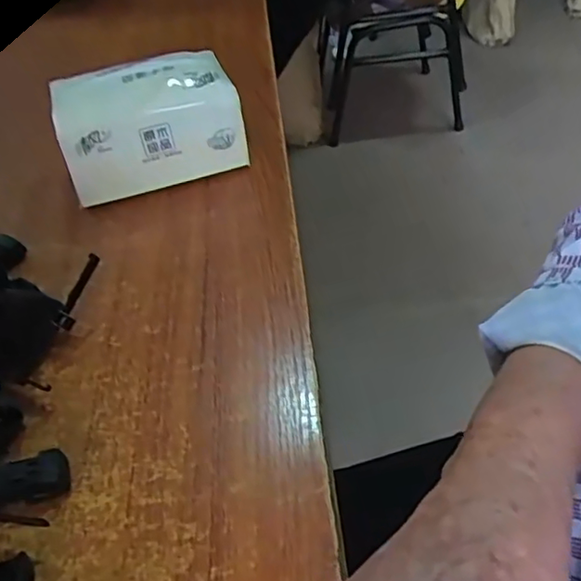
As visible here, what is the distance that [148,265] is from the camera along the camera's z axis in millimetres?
406

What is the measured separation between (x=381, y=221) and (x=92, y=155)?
1489mm

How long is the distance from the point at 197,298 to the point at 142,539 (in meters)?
0.155

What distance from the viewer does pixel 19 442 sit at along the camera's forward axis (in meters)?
0.312

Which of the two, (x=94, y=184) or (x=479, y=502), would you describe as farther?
(x=94, y=184)

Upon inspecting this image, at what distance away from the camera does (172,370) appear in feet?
1.110

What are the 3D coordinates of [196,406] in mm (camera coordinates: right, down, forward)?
(-50, 62, 317)

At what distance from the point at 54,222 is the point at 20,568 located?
10.31 inches

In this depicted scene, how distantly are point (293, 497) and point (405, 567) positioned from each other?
107 millimetres

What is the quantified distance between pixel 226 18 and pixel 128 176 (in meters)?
0.384

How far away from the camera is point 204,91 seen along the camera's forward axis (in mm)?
436

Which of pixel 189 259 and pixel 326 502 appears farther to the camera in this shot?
pixel 189 259

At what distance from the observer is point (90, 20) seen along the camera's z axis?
795mm

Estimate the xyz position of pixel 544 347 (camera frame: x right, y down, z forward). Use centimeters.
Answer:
(10.3, 2.3, 24.2)

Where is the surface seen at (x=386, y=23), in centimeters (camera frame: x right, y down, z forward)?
(22.4, -62.1, 138.6)

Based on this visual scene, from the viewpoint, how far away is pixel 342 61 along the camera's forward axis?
1.435 m

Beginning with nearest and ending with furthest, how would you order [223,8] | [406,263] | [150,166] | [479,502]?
[479,502] < [150,166] < [223,8] < [406,263]

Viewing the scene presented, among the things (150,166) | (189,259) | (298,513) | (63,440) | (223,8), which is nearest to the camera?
(298,513)

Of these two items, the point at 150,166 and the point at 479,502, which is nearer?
the point at 479,502

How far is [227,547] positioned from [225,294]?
16.1 centimetres

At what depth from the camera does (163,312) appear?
14.70 inches

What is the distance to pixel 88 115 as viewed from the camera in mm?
420

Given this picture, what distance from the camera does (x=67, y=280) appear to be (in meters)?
0.403
